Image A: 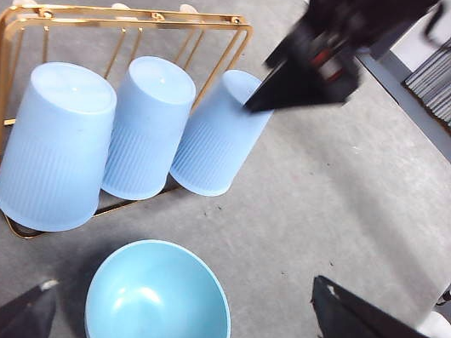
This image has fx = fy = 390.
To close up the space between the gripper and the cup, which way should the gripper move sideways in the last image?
left
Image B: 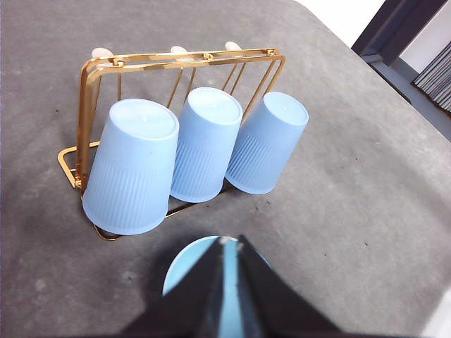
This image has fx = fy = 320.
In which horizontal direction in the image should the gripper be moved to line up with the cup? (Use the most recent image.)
left
